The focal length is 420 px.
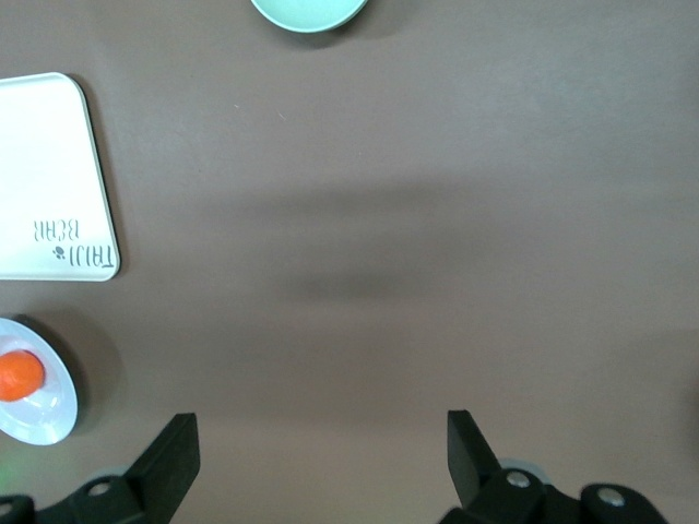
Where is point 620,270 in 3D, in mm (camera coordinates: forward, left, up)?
(419, -268, -6)

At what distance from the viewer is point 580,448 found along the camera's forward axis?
0.48 meters

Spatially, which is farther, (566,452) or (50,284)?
(50,284)

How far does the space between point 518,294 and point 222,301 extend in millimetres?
361

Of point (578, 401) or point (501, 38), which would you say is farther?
point (578, 401)

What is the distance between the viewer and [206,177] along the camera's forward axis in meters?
0.51

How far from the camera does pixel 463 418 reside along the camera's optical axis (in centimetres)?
13.7

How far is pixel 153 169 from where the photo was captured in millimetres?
522

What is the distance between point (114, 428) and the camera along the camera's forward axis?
26.40 inches

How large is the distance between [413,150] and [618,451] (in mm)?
406

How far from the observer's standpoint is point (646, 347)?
1.419 ft

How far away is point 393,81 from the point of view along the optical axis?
0.42 m

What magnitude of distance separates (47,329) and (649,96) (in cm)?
82.3

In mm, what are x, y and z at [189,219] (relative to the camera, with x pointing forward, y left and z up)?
(529, 204, 55)

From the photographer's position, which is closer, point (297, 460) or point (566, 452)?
point (566, 452)

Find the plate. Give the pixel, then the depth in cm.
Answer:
(55, 411), 66.5 cm

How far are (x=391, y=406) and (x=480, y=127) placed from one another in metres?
0.34

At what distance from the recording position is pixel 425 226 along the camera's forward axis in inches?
17.97
